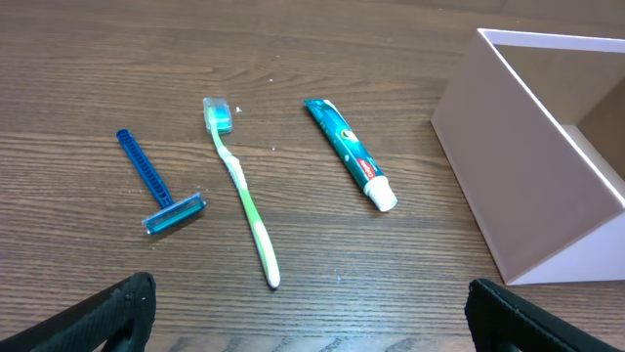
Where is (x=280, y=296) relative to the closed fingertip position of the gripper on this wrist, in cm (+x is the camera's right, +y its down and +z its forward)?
(-2.1, 4.5, 11.5)

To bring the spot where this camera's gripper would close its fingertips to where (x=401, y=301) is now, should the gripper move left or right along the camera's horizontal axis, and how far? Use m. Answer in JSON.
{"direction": "right", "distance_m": 0.061}

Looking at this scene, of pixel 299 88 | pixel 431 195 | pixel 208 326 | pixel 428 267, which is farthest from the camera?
pixel 299 88

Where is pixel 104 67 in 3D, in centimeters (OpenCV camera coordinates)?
(-22.7, -11.9, 34.1)

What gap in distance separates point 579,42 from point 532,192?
6.76 inches

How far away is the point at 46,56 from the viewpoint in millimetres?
343

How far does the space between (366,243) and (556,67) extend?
0.827 ft

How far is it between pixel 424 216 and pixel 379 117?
0.12m

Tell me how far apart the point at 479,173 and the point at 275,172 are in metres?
0.17

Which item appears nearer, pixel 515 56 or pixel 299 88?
pixel 515 56

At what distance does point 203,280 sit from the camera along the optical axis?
0.21 metres

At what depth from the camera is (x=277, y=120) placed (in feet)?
1.04

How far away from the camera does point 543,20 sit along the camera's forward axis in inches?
22.84

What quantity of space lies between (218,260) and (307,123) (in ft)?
0.53

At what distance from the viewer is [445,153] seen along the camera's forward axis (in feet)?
1.04

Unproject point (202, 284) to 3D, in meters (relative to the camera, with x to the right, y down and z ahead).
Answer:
(-0.074, 0.071, 0.209)

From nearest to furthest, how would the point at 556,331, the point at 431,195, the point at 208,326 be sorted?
1. the point at 556,331
2. the point at 208,326
3. the point at 431,195

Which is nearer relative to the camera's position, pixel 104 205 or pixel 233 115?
pixel 104 205

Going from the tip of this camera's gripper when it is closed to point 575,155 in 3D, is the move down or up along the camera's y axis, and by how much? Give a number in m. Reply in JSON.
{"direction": "up", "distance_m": 0.046}

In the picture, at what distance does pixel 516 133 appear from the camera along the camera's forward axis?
0.23 metres

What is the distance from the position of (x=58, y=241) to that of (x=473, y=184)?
0.32 metres

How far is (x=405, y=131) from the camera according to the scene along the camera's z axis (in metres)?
0.33

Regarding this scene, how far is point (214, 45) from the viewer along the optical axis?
39.3 centimetres

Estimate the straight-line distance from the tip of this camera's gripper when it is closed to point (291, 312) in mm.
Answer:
122

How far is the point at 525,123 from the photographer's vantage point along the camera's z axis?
0.22 m

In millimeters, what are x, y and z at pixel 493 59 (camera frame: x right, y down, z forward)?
(141, -93, 247)

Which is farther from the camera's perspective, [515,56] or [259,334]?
[515,56]
